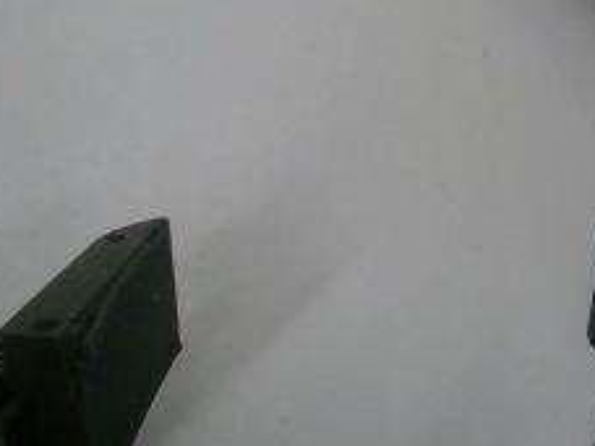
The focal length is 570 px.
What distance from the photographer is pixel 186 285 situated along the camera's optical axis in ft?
0.480

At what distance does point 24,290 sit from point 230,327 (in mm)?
49

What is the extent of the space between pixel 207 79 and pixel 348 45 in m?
0.060

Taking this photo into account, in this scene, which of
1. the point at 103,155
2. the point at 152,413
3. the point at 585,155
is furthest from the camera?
the point at 585,155

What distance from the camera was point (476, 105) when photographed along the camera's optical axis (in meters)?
0.224

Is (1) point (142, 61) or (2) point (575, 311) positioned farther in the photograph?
(2) point (575, 311)

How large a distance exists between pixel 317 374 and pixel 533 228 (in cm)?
10.7

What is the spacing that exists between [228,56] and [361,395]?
0.112m

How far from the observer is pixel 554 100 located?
0.247m

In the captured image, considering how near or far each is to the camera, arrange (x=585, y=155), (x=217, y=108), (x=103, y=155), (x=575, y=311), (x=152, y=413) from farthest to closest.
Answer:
(x=585, y=155)
(x=575, y=311)
(x=217, y=108)
(x=103, y=155)
(x=152, y=413)

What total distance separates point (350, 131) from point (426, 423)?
0.096 meters

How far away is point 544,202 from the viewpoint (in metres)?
0.215

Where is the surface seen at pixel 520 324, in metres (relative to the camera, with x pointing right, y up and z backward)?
(0.075, -0.034, -0.185)

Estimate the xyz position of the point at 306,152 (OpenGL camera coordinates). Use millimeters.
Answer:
(3, 22, -180)

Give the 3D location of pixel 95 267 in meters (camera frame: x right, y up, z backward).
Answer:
(-0.028, -0.006, -0.080)

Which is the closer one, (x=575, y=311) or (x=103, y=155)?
(x=103, y=155)

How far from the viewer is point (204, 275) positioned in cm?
15.0

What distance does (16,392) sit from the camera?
66mm

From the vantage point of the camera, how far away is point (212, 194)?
160mm

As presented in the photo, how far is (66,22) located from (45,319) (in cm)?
12.6

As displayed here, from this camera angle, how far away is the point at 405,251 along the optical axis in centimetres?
17.9

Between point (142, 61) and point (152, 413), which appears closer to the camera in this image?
point (152, 413)

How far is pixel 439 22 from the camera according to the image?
23.8 centimetres
